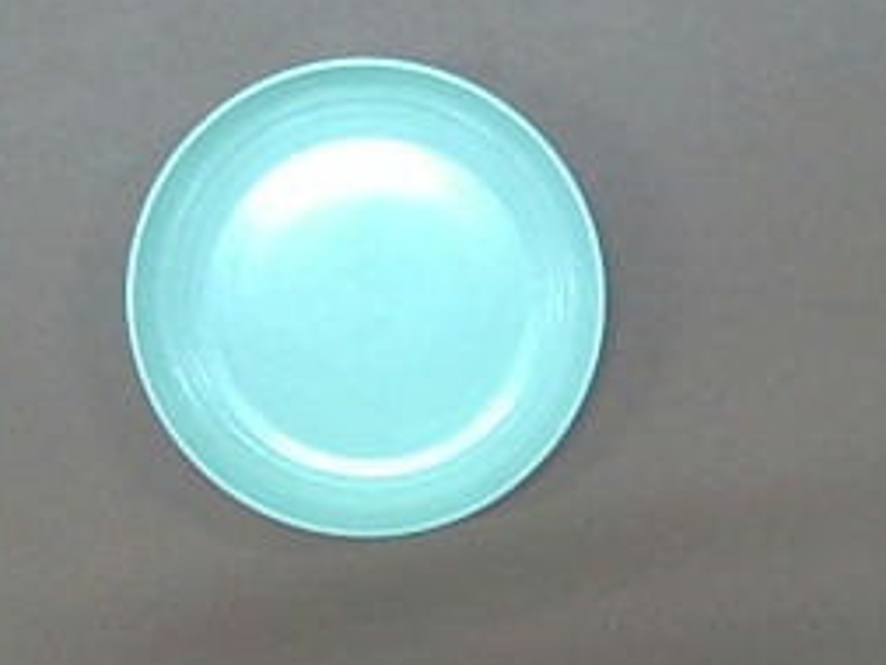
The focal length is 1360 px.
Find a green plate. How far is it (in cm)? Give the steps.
Location: (369, 274)
Edge pixels: (127, 297), (604, 297)
Apparent span = 604 − 127 = 477 px
Actual span ≈ 19.7 cm
Distance = focal length × actual span / apparent span = 1360 × 19.7 / 477 = 56.2 cm
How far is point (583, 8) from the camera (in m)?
0.565
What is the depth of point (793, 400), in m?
0.590
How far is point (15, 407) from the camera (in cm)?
59.1
